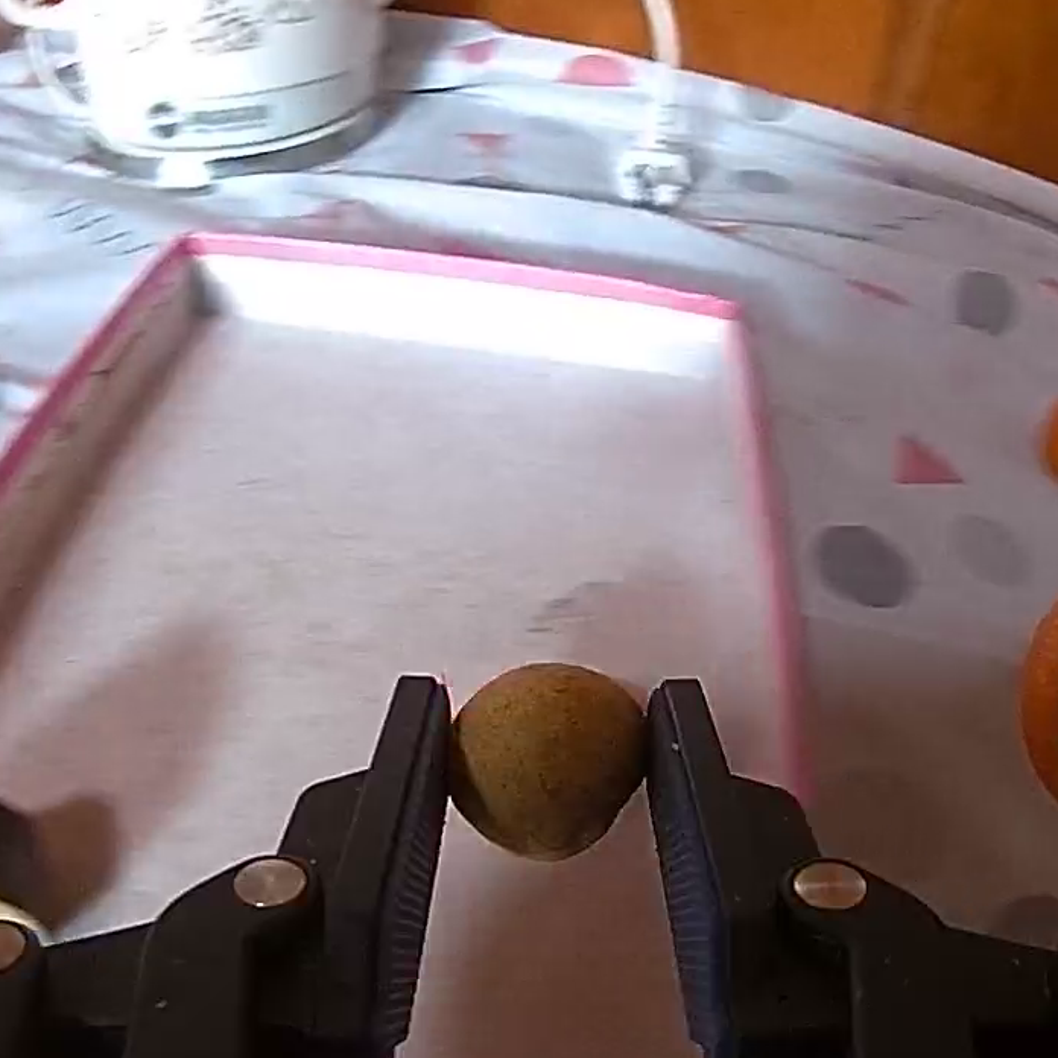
Holding the camera still, in which sideways direction must the pink-rimmed shallow tray at x=318, y=471 be moved to be centred in the image?
A. right
B. left
A
In the image, should the pink-rimmed shallow tray at x=318, y=471 move up or down to reach the tan round fruit at x=546, y=745?
A. down
B. up
A
Which way does the tan round fruit at x=546, y=745 need to move relative to the camera to reach the pink-rimmed shallow tray at x=318, y=471, farther or closer?
A. closer
B. farther
B
Imagine someone sliding the pink-rimmed shallow tray at x=318, y=471 over to the tan round fruit at x=546, y=745. Right or left, in the image?
A. right
B. left
A
